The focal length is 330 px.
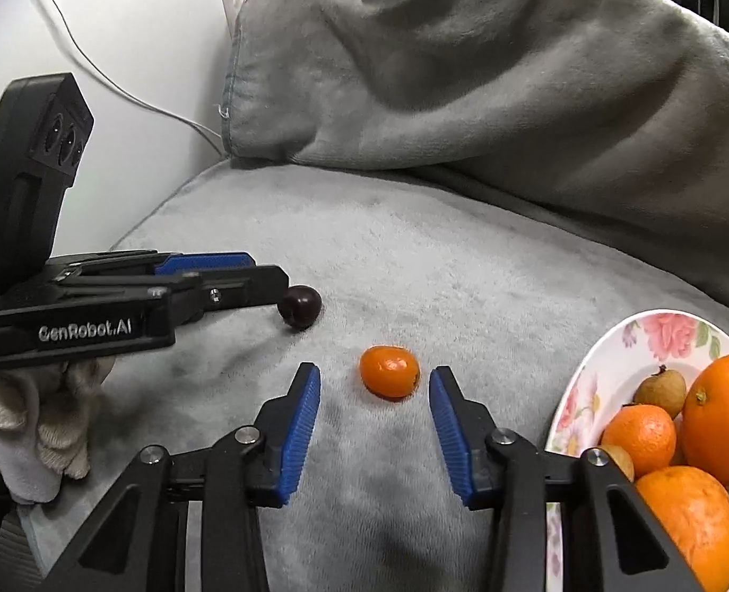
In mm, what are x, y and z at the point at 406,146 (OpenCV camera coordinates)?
(32, -116, 234)

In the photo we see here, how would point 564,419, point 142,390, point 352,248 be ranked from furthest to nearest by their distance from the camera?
point 352,248 → point 142,390 → point 564,419

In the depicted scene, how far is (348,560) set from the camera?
0.331ft

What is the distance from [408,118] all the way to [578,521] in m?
0.263

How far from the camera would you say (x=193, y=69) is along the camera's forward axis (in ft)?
0.889

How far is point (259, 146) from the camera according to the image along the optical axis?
299mm

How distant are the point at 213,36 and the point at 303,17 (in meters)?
0.142

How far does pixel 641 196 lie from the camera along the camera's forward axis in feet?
0.501

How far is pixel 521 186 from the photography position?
0.221m

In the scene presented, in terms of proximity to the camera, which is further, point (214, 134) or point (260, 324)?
point (214, 134)

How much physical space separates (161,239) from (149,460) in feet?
0.868

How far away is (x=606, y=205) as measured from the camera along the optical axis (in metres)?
0.179

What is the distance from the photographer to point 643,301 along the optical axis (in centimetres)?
15.8

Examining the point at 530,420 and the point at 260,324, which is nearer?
the point at 530,420

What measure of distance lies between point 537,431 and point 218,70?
455 millimetres

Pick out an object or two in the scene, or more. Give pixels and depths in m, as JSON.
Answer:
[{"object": "floral plate", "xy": [628, 346], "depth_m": 0.118}, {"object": "small orange fruit", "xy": [388, 379], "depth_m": 0.141}, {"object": "grey blanket", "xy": [448, 275], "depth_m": 0.195}]

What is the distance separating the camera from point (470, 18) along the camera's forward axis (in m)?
0.145

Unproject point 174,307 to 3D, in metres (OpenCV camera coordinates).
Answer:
(-0.065, 0.004, 0.099)
